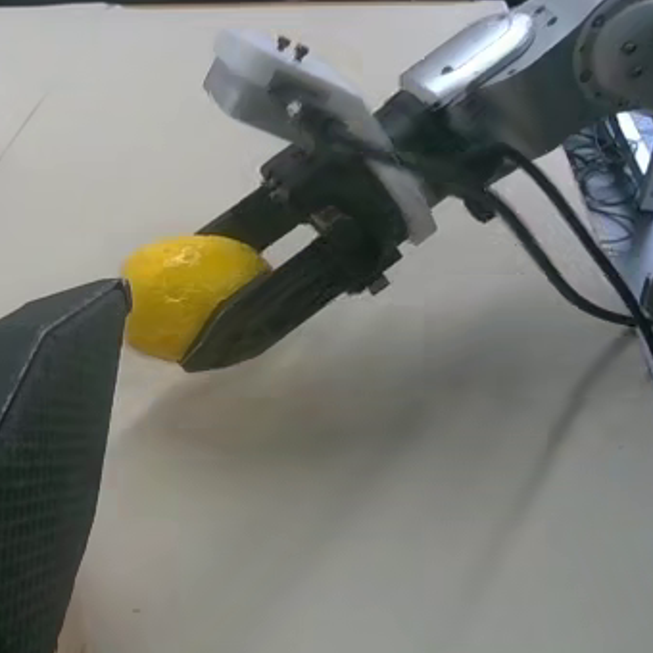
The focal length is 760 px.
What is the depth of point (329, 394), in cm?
35.4
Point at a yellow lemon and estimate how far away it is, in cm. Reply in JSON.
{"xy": [179, 277], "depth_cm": 31.3}
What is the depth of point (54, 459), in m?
0.073
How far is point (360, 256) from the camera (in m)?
0.314
